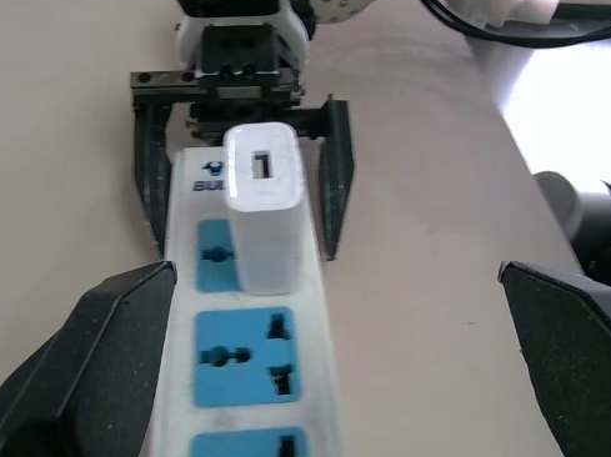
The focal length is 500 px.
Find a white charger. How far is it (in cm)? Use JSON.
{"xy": [266, 185], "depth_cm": 14.9}
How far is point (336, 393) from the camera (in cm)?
15.1
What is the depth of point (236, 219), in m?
0.15
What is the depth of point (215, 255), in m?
0.19
